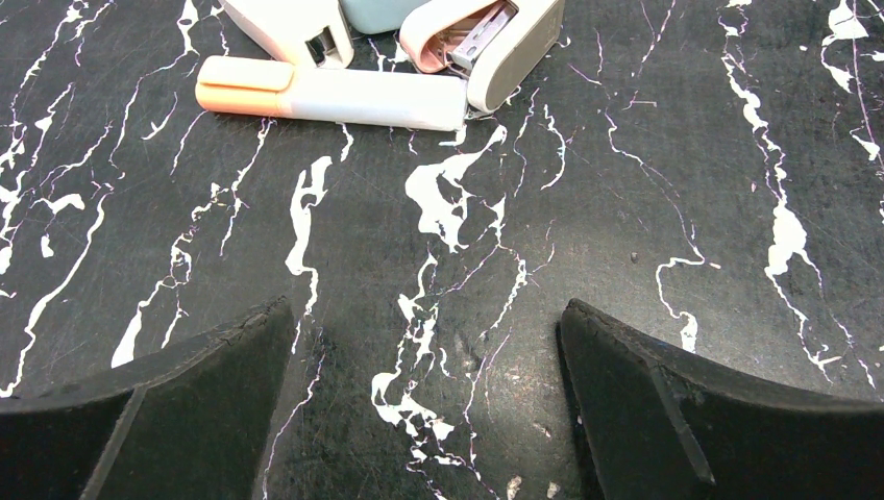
Input: In the real world, how long is the orange-capped highlighter?
(A) 4.5 inches
(B) 2.6 inches
Output: A
Input: will need to grip the orange-capped highlighter, how wide is it
(A) 0.1 inches
(B) 0.8 inches
(C) 0.2 inches
(D) 0.4 inches
Output: B
